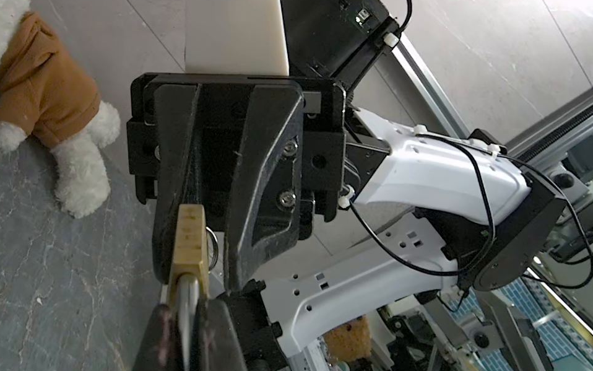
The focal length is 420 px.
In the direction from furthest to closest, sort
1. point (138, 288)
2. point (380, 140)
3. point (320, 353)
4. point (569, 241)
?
point (320, 353), point (569, 241), point (138, 288), point (380, 140)

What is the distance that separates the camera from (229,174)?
0.198 m

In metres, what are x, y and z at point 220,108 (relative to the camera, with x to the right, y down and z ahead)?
(-0.034, -0.032, 0.180)

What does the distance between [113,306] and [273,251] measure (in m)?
0.393

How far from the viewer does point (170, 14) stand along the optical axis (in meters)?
0.625

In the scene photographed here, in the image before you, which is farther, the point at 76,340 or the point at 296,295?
the point at 296,295

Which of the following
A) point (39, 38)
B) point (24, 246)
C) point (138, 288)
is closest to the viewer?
point (24, 246)

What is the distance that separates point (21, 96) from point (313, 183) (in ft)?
1.339

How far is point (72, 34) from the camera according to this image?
60.6cm

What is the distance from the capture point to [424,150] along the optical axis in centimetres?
37.6

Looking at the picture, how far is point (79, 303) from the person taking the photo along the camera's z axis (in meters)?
0.441

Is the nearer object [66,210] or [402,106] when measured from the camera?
[66,210]

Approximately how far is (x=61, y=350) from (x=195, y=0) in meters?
0.366

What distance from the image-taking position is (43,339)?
376 mm

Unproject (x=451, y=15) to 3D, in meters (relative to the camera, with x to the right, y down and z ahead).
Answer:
(0.240, -0.257, 0.708)

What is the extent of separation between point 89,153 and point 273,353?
0.304 meters

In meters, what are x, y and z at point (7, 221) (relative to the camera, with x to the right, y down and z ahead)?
(-0.301, 0.040, 0.392)

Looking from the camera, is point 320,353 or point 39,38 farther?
point 320,353

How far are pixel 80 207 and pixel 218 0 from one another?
41.3 centimetres

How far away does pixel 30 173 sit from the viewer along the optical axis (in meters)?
0.457

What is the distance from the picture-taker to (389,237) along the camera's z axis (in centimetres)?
50.7

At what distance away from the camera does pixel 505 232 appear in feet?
1.497

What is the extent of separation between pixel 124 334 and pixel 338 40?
40.6 centimetres
